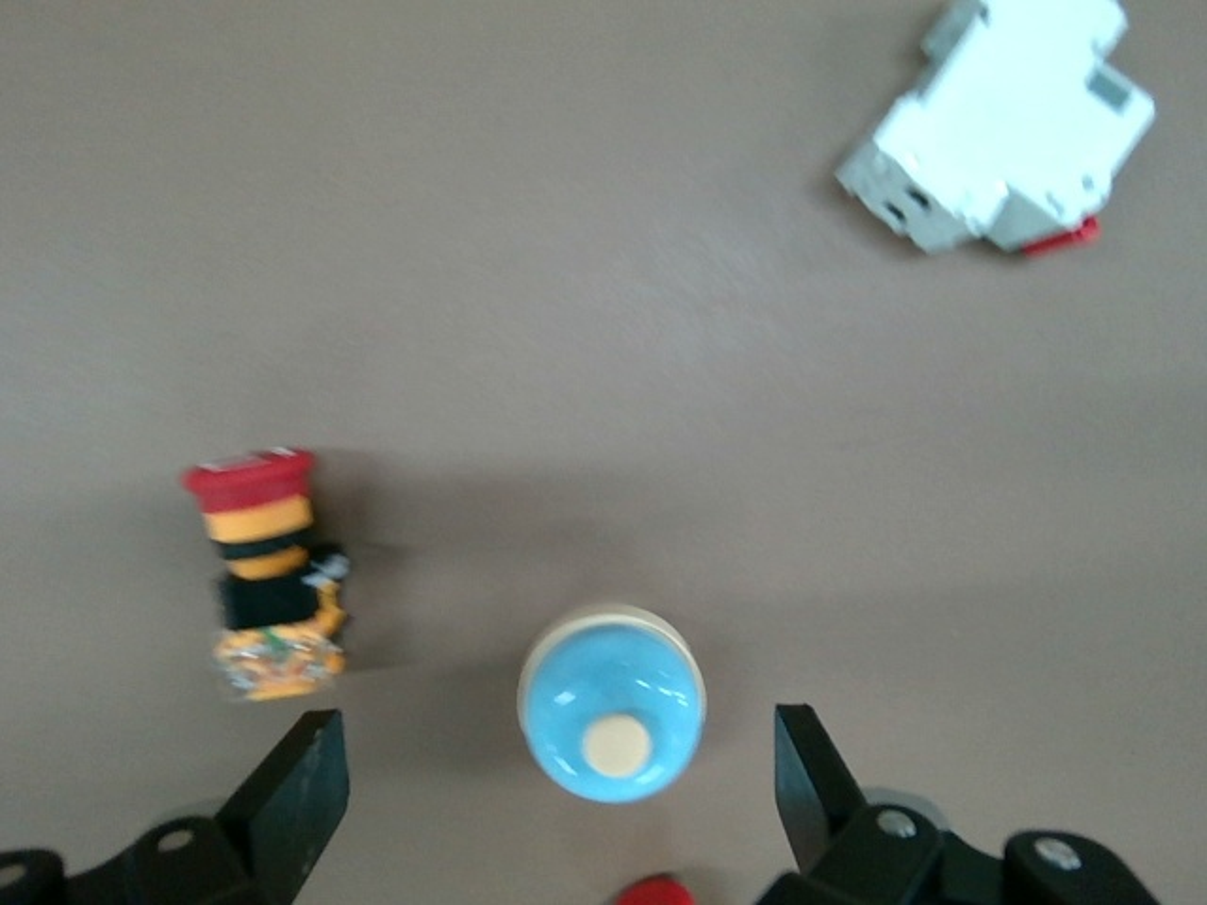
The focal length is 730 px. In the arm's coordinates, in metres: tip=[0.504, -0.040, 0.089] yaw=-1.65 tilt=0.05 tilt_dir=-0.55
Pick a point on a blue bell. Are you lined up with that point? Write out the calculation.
Blue bell: pixel (610, 704)
Where the gripper would land: (567, 605)
Error right in the image ~ 0.014 m
Error up in the image ~ -0.022 m
Image right, in the arm's axes = (cos(yaw), sin(yaw)) = (cos(-1.65), sin(-1.65)) = (-0.079, -0.997)
Image up, in the arm's axes = (-sin(yaw), cos(yaw)) = (0.997, -0.079)
Move = error right * image right + error up * image up = 0.014 * (-0.079, -0.997) + (-0.022) * (0.997, -0.079) = (-0.023, -0.012) m
Goal = tip + move = (0.504, -0.040) + (-0.023, -0.012) = (0.481, -0.052) m
Length of the move = sqrt((-0.023)**2 + (-0.012)**2) = 0.026 m
Lined up (within 0.02 m)? 0.026 >= 0.02, so no
